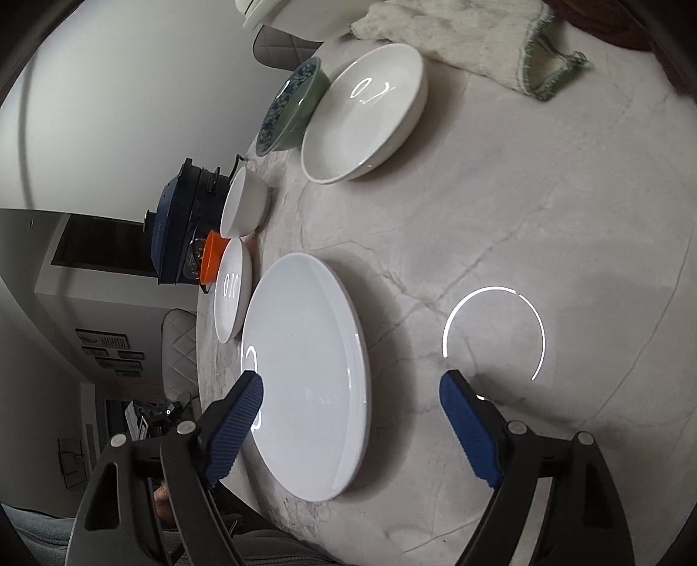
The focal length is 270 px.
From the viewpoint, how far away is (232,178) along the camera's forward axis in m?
0.540

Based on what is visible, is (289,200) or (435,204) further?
(289,200)

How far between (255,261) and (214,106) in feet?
2.709

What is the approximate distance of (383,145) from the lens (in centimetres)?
15.0

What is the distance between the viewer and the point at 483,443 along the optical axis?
6.9cm

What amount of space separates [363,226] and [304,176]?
148 mm

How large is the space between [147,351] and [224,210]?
3.242 m

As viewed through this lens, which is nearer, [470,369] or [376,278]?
[470,369]

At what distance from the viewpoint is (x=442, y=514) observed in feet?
0.366

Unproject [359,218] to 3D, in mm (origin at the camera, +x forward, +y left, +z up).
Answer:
(199, -7, 63)

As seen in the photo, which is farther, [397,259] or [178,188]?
[178,188]

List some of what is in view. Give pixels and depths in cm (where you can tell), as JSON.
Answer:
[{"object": "white cloth", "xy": [470, 39]}, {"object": "shallow white bowl", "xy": [366, 113], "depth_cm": 20.9}, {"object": "dark appliance", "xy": [182, 226], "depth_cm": 49.7}]

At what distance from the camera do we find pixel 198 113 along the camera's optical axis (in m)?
0.700

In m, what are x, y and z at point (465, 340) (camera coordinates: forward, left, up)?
(0.124, -0.058, -0.020)

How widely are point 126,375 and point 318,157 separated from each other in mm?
4713

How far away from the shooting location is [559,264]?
0.089 meters

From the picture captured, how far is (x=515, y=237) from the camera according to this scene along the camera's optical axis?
10.7 centimetres

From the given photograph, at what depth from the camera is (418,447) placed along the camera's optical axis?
0.135 meters
